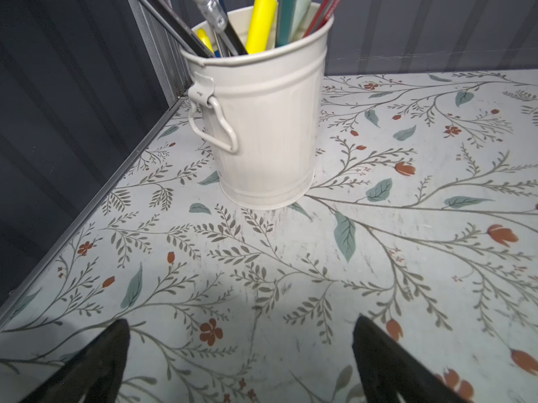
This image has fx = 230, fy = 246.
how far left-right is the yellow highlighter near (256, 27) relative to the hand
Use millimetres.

12 mm to the right, more or less.

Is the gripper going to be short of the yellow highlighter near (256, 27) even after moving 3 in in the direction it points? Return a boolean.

True

